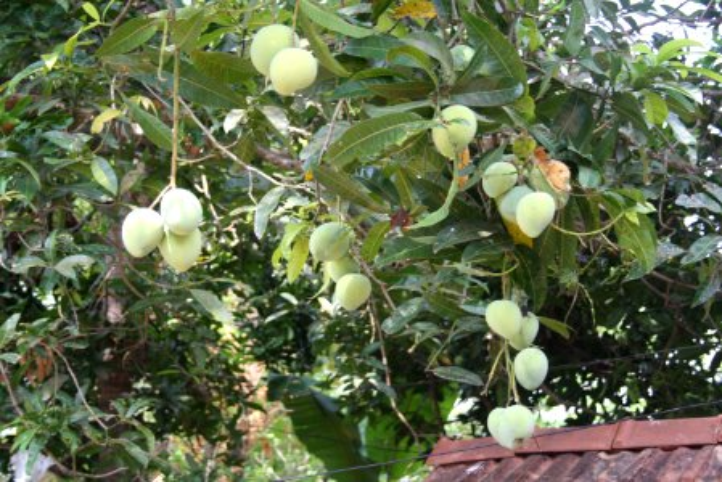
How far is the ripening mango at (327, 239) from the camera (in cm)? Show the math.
Opposite edges: (308, 241), (351, 241)
Real span ≈ 6.3 cm
Apparent span = 351 − 308 = 43 px
Focal length ≈ 1230 px
Depth = focal length × real span / apparent span = 1230 × 6.3 / 43 = 180.2 cm
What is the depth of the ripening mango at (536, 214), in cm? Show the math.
Opposite edges: (536, 191), (536, 237)
Real span ≈ 5.9 cm
Apparent span = 237 − 191 = 46 px
Depth = focal length × real span / apparent span = 1230 × 5.9 / 46 = 157.8 cm
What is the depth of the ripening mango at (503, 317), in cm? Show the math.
Opposite edges: (505, 299), (505, 339)
Real span ≈ 5.8 cm
Apparent span = 339 − 299 = 40 px
Depth = focal length × real span / apparent span = 1230 × 5.8 / 40 = 178.3 cm
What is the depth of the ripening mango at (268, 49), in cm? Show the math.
Opposite edges: (290, 27), (254, 67)
Real span ≈ 7.0 cm
Apparent span = √((290 − 254)² + (67 − 27)²) = 54 px
Depth = focal length × real span / apparent span = 1230 × 7.0 / 54 = 159.4 cm
